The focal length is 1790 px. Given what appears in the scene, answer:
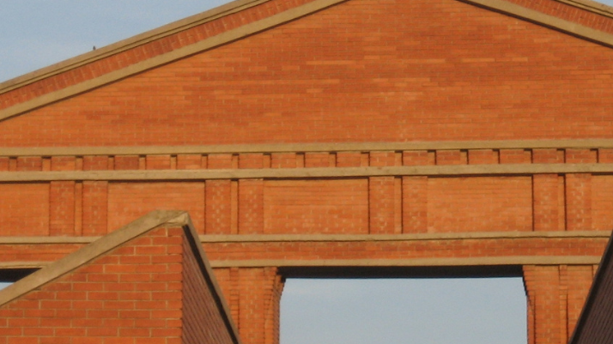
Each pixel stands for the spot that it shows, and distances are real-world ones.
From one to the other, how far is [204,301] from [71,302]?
1.75 meters

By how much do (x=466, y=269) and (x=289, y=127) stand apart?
391 centimetres

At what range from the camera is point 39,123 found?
31195mm

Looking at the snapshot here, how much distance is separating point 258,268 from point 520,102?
531cm

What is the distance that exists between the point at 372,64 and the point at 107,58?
4.57 meters

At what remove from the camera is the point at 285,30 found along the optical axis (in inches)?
1231

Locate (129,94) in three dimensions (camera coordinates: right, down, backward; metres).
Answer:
(-3.06, -1.34, -31.16)

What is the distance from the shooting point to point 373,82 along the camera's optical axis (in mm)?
30915

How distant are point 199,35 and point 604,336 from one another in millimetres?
16763

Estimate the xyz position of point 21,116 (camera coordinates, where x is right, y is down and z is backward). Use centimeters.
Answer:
(-491, -96, -3121)

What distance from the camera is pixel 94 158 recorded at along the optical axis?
3093 cm

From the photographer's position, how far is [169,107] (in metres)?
31.1

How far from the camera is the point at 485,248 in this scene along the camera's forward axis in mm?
30148

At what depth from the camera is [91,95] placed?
102 feet

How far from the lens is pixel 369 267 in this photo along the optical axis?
30.5 metres

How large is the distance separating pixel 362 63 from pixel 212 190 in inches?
134

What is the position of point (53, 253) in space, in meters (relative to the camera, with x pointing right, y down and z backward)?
(-4.28, 1.38, -30.55)

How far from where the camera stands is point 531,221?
3026 centimetres
